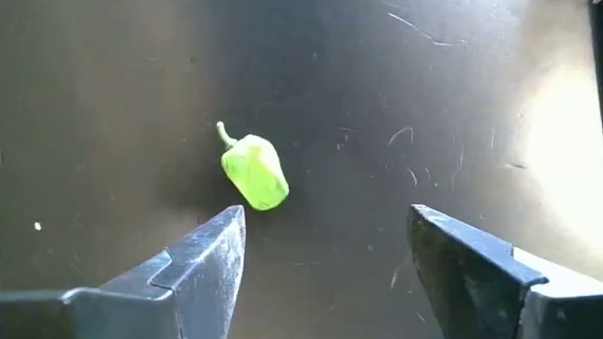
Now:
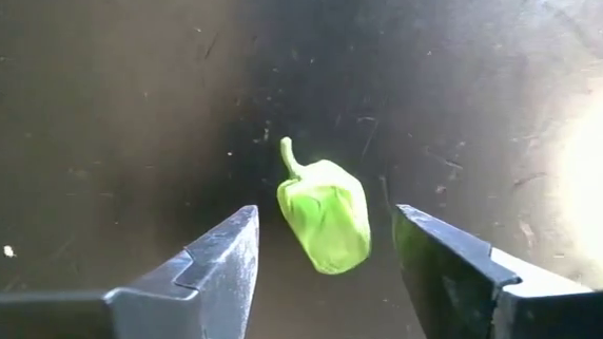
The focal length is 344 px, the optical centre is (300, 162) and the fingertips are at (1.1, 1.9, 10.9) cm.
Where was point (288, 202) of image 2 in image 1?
[224, 162]
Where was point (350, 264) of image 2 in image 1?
[276, 202]
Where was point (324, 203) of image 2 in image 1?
[247, 158]
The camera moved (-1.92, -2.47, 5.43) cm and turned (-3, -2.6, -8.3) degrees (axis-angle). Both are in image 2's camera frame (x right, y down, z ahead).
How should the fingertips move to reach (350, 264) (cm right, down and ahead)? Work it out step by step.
Same point in image 1: (276, 202)
Lens distortion: small
Without the rotation = (276, 202) rotated by (3, 2.6, 8.3) degrees = (287, 181)
Parallax in y = 181 - 264 = -83 px
Pixels from centre = 181 - 162 = 19 px
Depth = (focal length · move down - pixels from centre · move ahead) / parallax = (344 · (-2.47) - 19 · 5.43) / (-83) = (-849.68 - 103.17) / (-83) = -952.85 / (-83) = 11.5 cm
Right of the camera = (x - centre x) · depth / focal length = (350 - 300) · 11.5 / 344 = 1.7 cm
Down from the camera = (y - centre y) · depth / focal length = (264 - 162) · 11.5 / 344 = 3.4 cm
Offset = (right, down, depth) - fingertips = (1.7, 3.4, 11.5) - (1.1, 1.9, 10.9) = (0.6, 1.5, 0.6) cm
Between the fingers? maybe
